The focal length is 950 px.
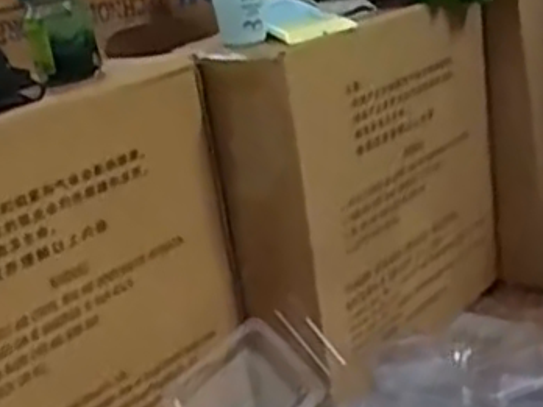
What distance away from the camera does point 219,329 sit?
0.694 m

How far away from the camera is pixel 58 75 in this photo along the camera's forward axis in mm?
605

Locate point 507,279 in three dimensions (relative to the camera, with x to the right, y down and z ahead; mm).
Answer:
(218, 70, 889)

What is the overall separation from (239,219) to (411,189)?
5.99 inches

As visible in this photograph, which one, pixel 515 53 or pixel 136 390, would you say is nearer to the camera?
pixel 136 390

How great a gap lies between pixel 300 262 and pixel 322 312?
4.1cm

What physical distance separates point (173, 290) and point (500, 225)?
1.163 feet

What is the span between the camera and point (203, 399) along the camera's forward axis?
678 mm

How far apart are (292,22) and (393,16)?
8.5 centimetres

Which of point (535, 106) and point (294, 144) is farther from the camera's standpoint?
point (535, 106)

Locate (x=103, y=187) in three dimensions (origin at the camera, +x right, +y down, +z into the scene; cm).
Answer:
(-10.6, -1.0, 59.9)

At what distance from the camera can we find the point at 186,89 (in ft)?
2.123

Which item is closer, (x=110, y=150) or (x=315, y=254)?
(x=110, y=150)

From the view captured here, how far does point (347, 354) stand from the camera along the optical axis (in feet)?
2.345

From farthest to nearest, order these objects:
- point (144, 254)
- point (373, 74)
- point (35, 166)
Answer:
point (373, 74), point (144, 254), point (35, 166)

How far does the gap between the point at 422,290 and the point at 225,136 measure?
22.7cm

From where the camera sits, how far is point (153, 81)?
62.8cm

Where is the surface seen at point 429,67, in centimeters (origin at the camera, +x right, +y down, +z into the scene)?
(12.8, -11.0, 77.1)

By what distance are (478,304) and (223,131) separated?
34.9 centimetres

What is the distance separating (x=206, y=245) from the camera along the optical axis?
67.5cm

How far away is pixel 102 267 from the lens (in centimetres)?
60.3

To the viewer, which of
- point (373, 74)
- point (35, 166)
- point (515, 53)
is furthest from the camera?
point (515, 53)

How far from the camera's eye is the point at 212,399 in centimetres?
68.4
